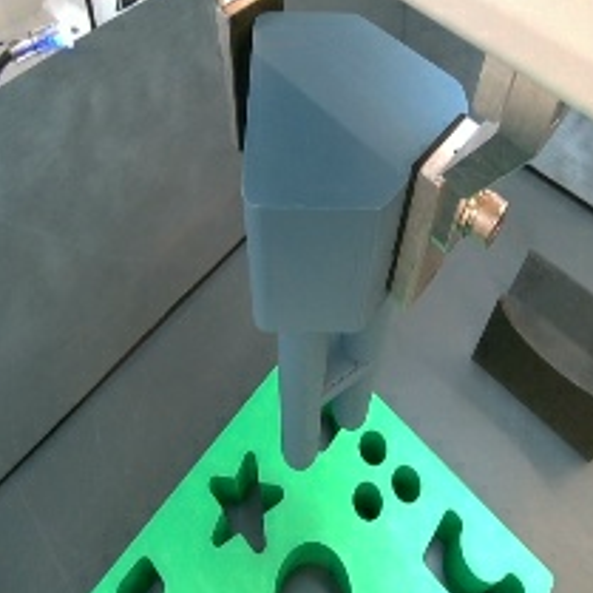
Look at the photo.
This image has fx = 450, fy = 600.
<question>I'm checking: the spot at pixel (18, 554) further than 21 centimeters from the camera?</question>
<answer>yes</answer>
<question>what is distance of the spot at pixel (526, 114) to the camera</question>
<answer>9.2 centimeters.</answer>
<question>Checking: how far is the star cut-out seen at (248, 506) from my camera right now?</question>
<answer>Depth: 36.5 centimeters.</answer>
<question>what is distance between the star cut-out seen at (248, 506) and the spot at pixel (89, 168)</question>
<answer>25.1 centimeters</answer>
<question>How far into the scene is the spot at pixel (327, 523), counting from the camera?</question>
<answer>About 31.8 centimeters.</answer>
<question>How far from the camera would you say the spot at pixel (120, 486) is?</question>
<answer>Looks like 37.8 centimeters.</answer>
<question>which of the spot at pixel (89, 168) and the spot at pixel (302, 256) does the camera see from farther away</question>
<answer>The spot at pixel (89, 168) is the farther one.</answer>
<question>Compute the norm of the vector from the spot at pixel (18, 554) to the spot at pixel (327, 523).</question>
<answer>24.8 centimeters</answer>
